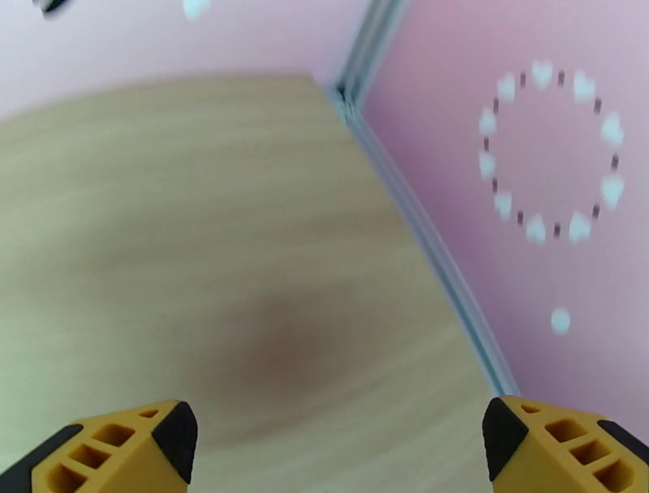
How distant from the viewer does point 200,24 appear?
1.030 feet

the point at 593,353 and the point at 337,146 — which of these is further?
the point at 337,146

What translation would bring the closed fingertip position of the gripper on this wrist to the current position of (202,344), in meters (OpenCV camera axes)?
(-0.088, 0.009, 0.116)

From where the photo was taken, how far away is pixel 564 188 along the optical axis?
0.808ft

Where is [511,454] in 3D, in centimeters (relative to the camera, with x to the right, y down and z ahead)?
(4.8, 5.4, 7.0)

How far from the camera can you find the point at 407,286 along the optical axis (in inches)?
11.11

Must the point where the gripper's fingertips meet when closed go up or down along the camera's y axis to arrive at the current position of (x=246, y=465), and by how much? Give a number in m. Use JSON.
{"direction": "down", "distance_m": 0.077}

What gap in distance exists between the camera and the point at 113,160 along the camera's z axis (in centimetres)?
26.0

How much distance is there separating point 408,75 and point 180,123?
0.914ft

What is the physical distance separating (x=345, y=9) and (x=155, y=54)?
0.840ft

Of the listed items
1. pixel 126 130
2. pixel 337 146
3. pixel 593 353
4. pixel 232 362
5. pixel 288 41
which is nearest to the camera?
pixel 232 362

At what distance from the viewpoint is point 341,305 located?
253 millimetres

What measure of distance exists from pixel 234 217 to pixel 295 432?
17.0 cm

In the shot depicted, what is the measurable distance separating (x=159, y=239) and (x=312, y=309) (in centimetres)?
12.9

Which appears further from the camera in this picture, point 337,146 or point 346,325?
point 337,146

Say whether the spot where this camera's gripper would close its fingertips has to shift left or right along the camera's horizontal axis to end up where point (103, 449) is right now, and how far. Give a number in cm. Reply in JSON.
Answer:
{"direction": "left", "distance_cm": 5.7}

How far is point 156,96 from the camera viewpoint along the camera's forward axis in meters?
0.326

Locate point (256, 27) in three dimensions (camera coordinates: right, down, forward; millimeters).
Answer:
(-98, -290, 350)

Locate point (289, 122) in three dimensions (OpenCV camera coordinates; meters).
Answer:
(-0.050, -0.149, 0.361)

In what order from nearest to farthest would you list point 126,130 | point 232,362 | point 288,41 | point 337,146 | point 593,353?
point 232,362
point 593,353
point 126,130
point 337,146
point 288,41

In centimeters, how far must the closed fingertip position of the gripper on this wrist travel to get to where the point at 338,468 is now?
12.8

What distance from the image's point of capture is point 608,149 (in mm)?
196

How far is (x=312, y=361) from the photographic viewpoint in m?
0.223

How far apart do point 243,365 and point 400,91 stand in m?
0.372

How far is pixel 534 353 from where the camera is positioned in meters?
0.295

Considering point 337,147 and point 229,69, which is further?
point 229,69

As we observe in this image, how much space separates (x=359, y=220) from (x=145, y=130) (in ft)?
0.782
